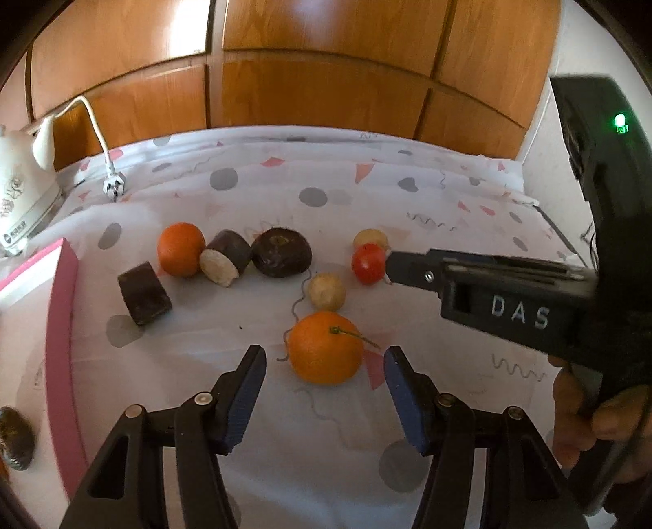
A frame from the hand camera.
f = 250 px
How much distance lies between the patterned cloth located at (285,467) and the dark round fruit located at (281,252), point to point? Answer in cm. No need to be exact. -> About 13 cm.
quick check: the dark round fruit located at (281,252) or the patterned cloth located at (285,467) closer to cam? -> The patterned cloth.
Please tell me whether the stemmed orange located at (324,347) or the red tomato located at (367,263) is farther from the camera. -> The red tomato.
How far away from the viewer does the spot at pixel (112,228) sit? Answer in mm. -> About 175 mm.
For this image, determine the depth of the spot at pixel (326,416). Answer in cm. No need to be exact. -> About 12 cm.
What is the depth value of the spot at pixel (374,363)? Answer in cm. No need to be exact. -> About 15 cm.
